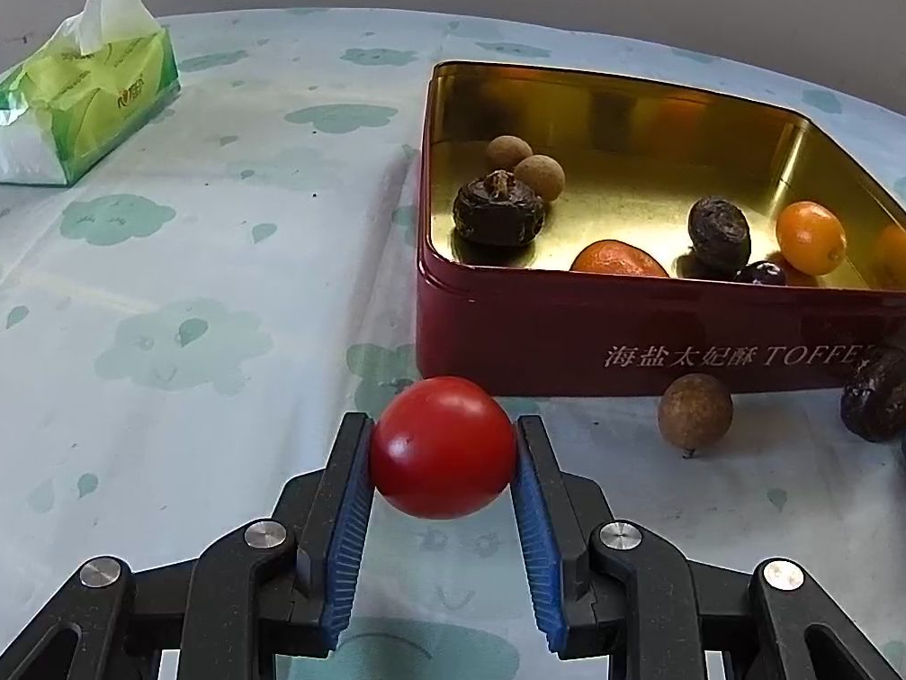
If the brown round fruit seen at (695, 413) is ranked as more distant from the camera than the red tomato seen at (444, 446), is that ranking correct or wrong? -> Correct.
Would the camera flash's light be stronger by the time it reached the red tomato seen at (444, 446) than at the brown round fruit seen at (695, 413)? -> Yes.
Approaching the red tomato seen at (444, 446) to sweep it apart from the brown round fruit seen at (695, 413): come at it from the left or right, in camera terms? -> Right.
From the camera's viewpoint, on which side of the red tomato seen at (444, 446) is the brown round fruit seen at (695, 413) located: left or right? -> Right.
